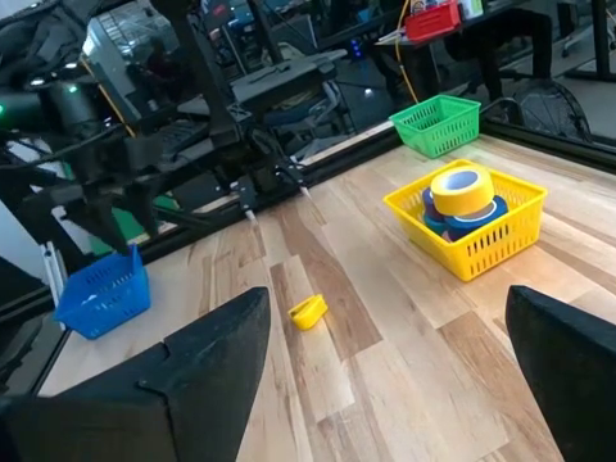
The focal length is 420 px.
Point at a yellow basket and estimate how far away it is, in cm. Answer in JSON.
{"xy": [469, 256], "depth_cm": 38.2}
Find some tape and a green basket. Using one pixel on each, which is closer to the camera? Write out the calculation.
Tape: pixel (460, 185), depth ≈ 42.9 cm
Green basket: pixel (438, 126), depth ≈ 66.3 cm
Compare the depths: 42.9 < 66.3
Closer: tape
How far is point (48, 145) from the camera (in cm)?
49.8
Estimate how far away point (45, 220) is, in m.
0.687
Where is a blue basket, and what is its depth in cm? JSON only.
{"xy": [107, 295], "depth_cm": 56.6}
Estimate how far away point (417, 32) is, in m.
2.352
